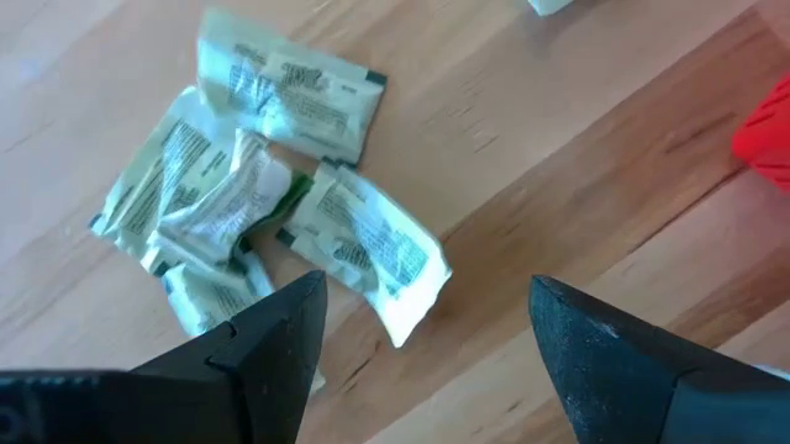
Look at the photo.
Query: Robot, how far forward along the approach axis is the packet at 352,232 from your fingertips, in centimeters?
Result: Approx. 3.2 cm
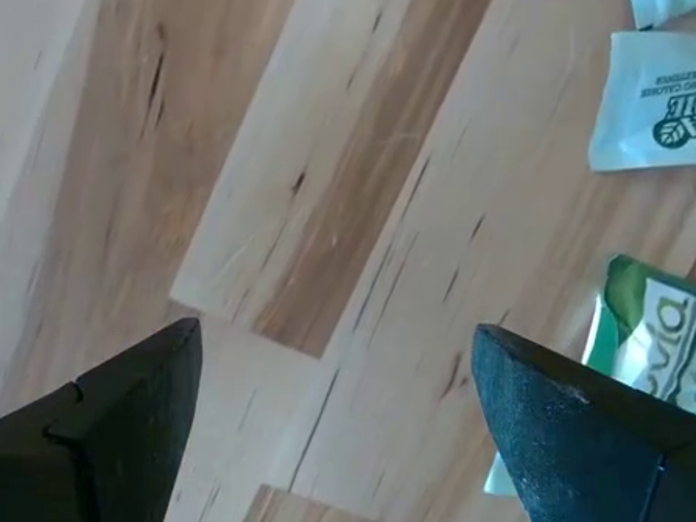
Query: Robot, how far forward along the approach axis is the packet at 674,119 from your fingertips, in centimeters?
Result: Approx. 4.2 cm
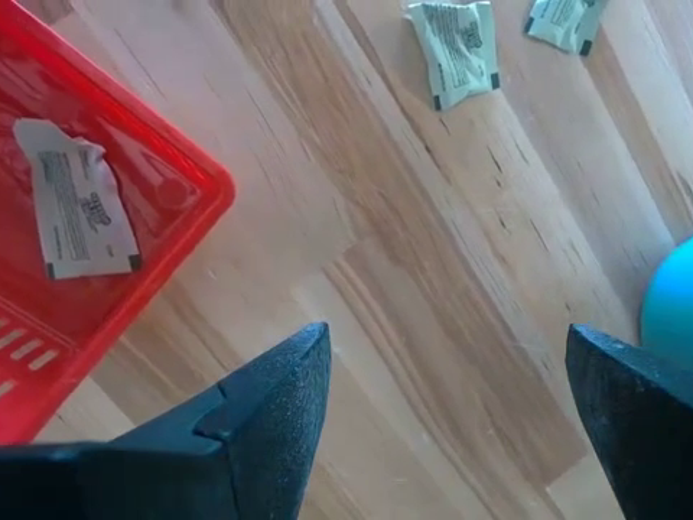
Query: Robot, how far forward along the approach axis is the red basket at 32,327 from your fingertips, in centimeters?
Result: Approx. 7.0 cm
